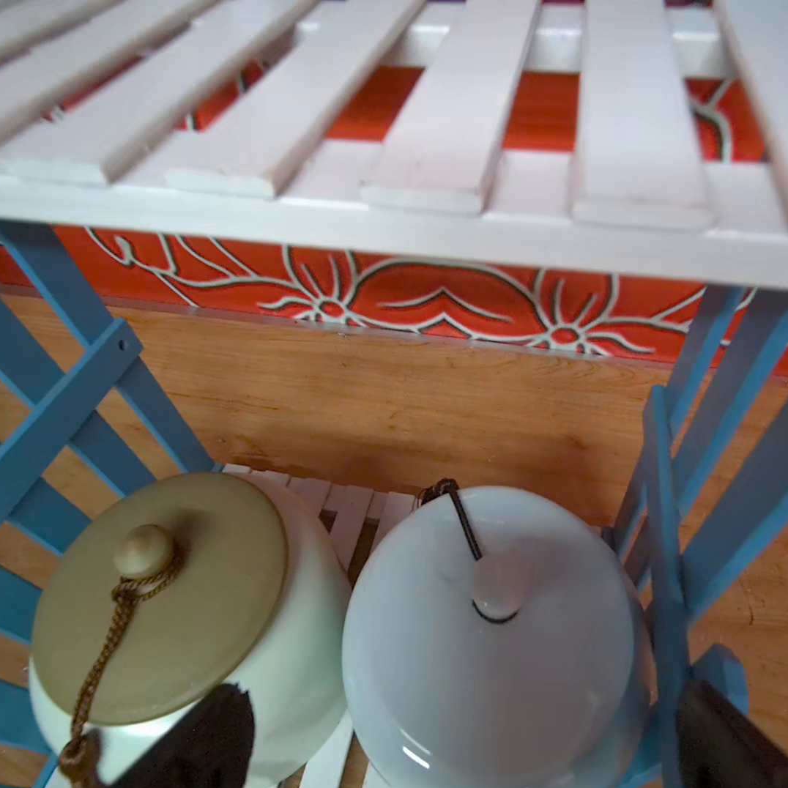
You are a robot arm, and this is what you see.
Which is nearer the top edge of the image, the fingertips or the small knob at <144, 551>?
The small knob at <144, 551>.

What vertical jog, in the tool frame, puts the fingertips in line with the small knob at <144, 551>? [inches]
Down: 1.3in.

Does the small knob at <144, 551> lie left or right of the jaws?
Left.

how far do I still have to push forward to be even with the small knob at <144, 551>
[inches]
3.3in.

